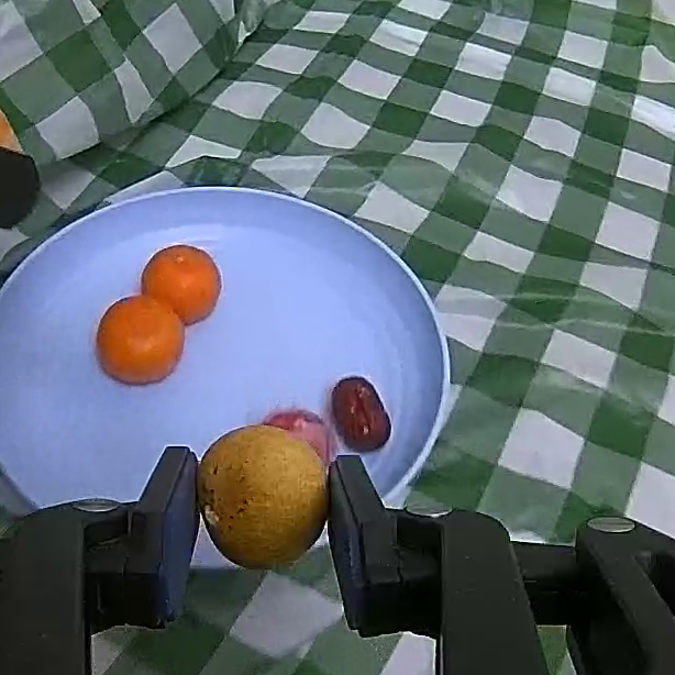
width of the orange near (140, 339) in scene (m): 0.037
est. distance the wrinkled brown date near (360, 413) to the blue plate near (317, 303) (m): 0.070
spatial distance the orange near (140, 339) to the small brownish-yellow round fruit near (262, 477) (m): 0.221
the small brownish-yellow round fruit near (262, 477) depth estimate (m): 0.127
